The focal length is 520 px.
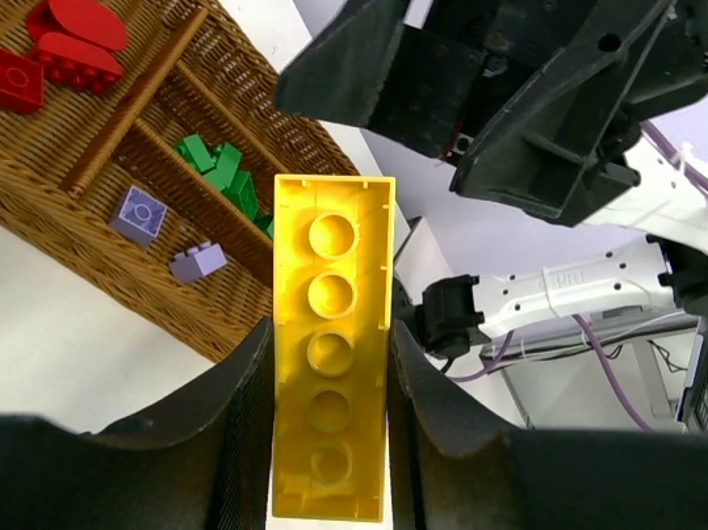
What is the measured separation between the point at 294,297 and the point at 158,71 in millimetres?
337

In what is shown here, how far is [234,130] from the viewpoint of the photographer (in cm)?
47.9

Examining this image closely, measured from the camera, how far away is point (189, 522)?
0.208 feet

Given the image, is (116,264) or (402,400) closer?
(402,400)

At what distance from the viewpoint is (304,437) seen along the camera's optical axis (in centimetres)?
14.1

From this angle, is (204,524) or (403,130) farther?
(403,130)

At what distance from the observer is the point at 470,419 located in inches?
3.14

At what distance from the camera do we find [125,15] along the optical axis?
0.461 m

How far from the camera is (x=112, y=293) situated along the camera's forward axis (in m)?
0.381

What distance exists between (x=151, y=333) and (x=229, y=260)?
0.108m

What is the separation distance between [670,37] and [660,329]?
711 millimetres

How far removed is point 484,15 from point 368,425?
17.8 centimetres

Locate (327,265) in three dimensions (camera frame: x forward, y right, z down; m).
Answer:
(0.139, -0.007, 0.000)

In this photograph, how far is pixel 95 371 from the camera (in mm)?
357

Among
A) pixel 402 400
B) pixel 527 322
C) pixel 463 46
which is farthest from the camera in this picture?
pixel 527 322

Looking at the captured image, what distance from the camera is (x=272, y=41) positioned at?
67.1cm

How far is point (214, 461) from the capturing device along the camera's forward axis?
0.074 m

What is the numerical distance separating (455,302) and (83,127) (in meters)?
0.407

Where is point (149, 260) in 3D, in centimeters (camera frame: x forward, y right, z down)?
(34.8, -13.9, -0.3)

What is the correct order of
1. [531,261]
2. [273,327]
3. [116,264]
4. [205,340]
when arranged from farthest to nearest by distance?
1. [531,261]
2. [205,340]
3. [116,264]
4. [273,327]

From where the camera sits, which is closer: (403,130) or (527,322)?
(403,130)

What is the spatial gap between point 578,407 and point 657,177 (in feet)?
2.665

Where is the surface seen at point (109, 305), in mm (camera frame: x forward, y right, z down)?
(381, -182, 30)
